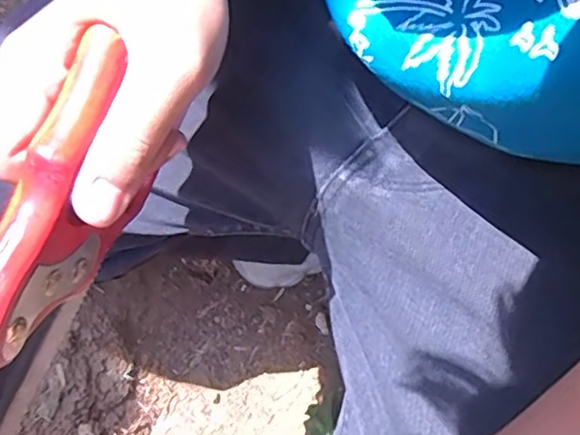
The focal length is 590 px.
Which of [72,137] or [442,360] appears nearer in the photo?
[72,137]

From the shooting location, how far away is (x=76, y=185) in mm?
205

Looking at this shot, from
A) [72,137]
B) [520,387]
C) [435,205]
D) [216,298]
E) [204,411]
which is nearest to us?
[72,137]

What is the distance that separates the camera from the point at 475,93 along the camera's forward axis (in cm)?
23.0

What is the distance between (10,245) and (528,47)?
0.629ft

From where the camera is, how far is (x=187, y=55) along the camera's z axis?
210 mm

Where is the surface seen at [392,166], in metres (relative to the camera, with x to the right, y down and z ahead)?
(0.055, -0.027, 0.329)

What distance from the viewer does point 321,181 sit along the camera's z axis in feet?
1.077

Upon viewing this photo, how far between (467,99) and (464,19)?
37mm

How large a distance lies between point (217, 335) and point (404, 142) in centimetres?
36.6

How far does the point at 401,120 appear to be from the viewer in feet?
1.091

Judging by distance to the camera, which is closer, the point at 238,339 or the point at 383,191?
the point at 383,191

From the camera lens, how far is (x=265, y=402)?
23.38 inches

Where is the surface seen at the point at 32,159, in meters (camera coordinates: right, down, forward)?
(-0.092, -0.021, 0.201)

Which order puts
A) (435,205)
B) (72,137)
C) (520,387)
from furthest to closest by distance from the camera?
(435,205) → (520,387) → (72,137)

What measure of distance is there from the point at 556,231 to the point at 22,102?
0.254 metres

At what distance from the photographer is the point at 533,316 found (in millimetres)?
291

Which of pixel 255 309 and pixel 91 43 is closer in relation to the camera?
pixel 91 43

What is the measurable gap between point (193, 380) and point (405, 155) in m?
0.367

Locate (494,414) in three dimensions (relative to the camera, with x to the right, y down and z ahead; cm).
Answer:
(9.3, 9.1, 28.2)

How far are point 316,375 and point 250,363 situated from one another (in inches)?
2.75

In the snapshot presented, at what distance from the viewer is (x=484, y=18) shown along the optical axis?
242 mm

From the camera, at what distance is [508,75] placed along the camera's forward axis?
0.704 ft
